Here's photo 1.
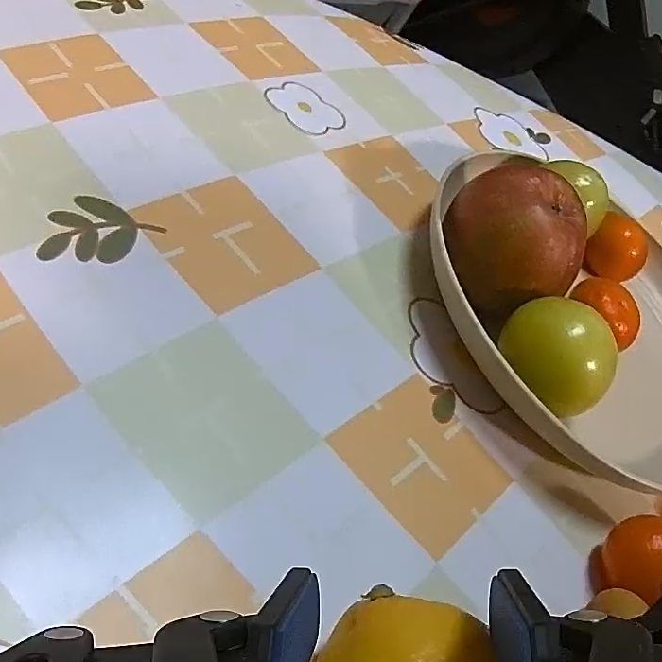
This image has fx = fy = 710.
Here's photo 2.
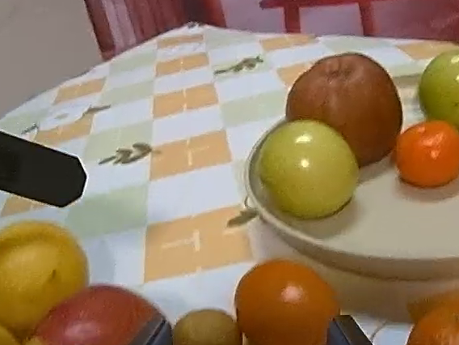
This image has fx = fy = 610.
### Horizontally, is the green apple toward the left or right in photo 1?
right

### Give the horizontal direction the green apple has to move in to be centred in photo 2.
left

